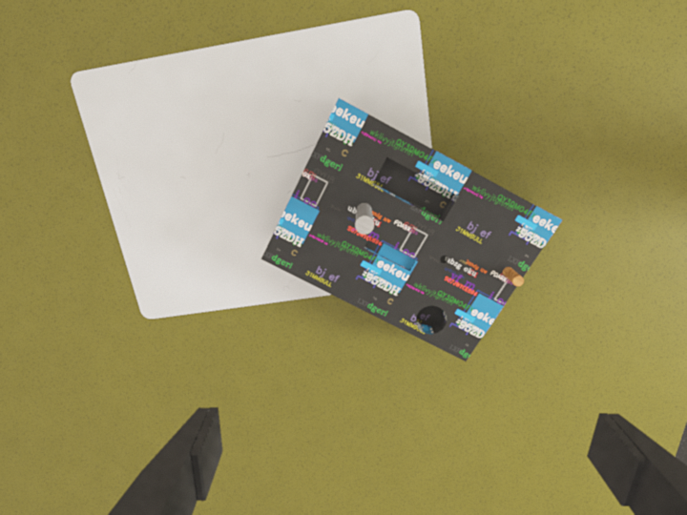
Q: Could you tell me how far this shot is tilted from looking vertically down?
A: 16°
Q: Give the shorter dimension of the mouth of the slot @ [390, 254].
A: 1.1 cm
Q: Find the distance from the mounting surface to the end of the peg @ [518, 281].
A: 2.3 cm
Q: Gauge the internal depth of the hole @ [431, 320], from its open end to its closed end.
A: 1.7 cm
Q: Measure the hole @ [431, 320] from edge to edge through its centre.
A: 2.6 cm
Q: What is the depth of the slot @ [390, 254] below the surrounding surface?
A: 0.3 cm
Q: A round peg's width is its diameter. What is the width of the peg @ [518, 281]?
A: 0.8 cm
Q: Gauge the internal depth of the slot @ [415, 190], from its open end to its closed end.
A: 1.3 cm
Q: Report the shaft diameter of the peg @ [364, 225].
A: 1.2 cm
